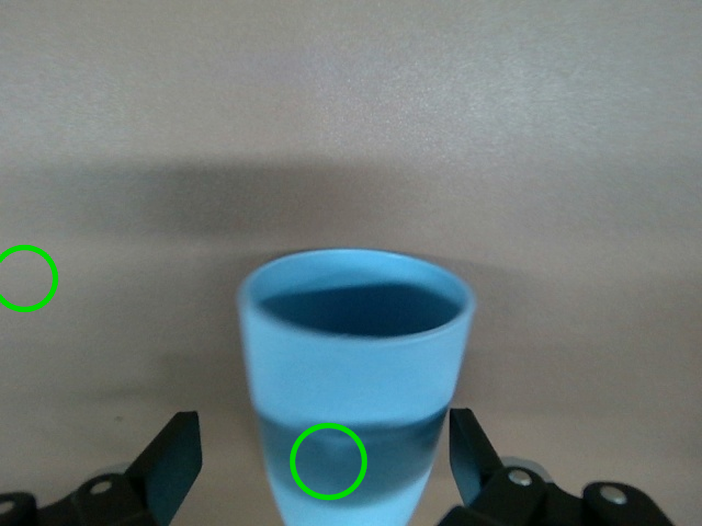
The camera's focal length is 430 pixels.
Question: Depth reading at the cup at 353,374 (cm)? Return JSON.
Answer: {"estimate_cm": 12.4}

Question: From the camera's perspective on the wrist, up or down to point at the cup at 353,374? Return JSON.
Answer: {"estimate": "up"}

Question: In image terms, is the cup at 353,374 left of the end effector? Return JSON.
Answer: {"estimate": false}

